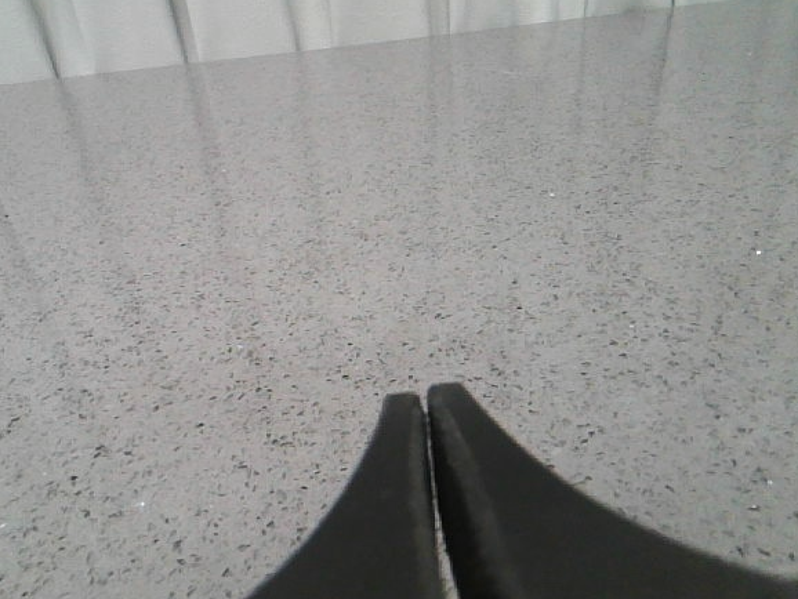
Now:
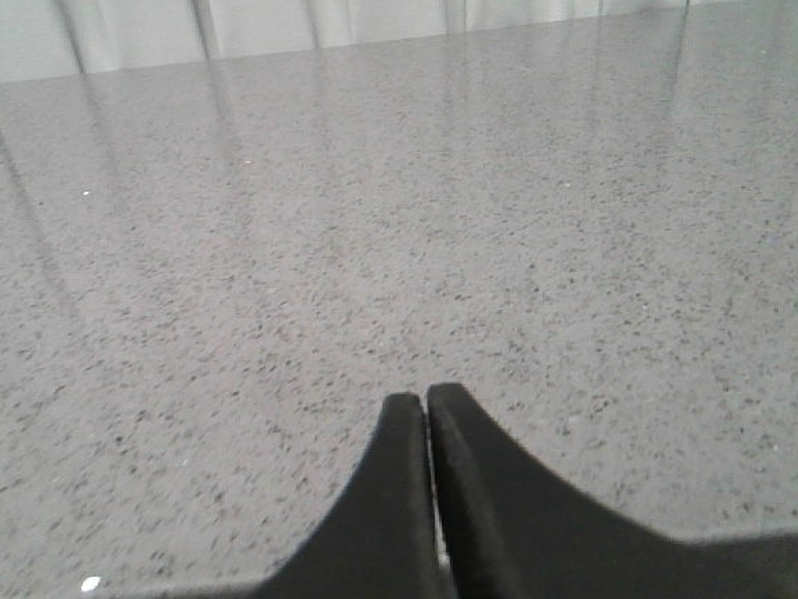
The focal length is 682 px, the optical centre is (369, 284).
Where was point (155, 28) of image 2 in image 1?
[131, 31]
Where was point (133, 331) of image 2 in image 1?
[95, 356]
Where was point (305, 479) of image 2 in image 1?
[272, 523]
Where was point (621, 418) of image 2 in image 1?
[608, 450]
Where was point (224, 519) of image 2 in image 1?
[182, 569]
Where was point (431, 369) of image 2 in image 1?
hidden
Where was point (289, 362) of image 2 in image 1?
[258, 389]
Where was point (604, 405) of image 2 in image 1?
[589, 435]
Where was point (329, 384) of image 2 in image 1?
[300, 413]
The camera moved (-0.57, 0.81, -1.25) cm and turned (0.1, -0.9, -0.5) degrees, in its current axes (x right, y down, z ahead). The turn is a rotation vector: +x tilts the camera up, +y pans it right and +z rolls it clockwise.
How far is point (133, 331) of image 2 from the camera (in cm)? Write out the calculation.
In image 1: (95, 356)
Lens distortion: small
Without the rotation = (95, 356) rotated by (-0.1, 0.9, 0.5) degrees = (107, 354)
Disparity in x = 107 - 133 = -26 px
Pixels from centre = 107 - 369 = -262 px
Depth = (focal length * move right - pixels from centre * move ahead) / disparity = (682 * (-0.57) - (-262) * (-1.25)) / (-26) = (-388.74 - 327.5) / (-26) = -716.24 / (-26) = 27.5 cm
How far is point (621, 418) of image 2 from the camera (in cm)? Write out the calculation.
In image 1: (608, 450)
Lens distortion: small
Without the rotation = (608, 450) rotated by (-0.1, 0.9, 0.5) degrees = (619, 454)
Disparity in y = 454 - 418 = 36 px
Pixels from centre = 454 - 284 = 170 px
Depth = (focal length * move down - pixels from centre * move ahead) / disparity = (682 * 0.81 - 170 * (-1.25)) / 36 = (552.42 - (-212.5)) / 36 = 764.92 / 36 = 21.2 cm
